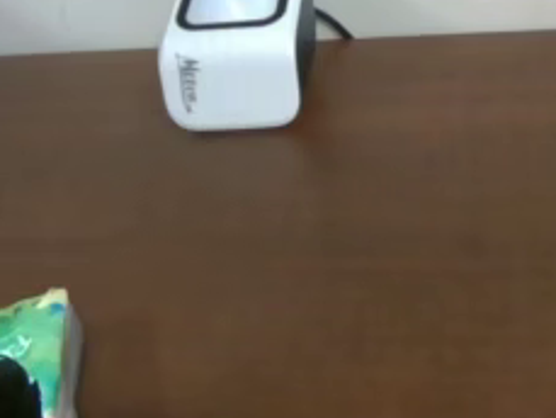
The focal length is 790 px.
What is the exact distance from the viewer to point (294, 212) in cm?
44.1

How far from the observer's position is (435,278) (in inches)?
14.75

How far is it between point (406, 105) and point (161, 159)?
0.162 meters

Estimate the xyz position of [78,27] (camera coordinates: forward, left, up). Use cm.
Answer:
(67.9, 16.3, 15.2)

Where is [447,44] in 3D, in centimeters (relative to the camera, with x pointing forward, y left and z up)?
(58.9, -13.1, 12.6)

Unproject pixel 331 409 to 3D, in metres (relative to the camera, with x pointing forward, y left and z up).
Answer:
(0.324, -0.023, -0.079)

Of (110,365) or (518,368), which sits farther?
(110,365)

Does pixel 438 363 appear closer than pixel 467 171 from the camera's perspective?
Yes

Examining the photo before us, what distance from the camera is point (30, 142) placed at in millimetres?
567

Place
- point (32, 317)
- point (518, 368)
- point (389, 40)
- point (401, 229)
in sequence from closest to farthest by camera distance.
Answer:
point (518, 368), point (32, 317), point (401, 229), point (389, 40)

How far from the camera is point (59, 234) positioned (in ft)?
1.526

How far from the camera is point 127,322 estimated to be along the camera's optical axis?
39.3 cm

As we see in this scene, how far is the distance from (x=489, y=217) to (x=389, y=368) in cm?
11.2

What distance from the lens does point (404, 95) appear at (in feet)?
1.749

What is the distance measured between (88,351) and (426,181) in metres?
0.194

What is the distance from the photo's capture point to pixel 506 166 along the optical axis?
441 mm

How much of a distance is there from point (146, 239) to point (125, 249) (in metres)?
0.012

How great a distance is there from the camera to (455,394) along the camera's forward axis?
0.317 metres

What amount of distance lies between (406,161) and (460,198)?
49 mm

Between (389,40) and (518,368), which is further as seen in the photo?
(389,40)

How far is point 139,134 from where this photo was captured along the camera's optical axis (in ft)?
1.805

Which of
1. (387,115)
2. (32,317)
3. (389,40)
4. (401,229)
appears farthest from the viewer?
(389,40)

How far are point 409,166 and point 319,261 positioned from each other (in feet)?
0.309
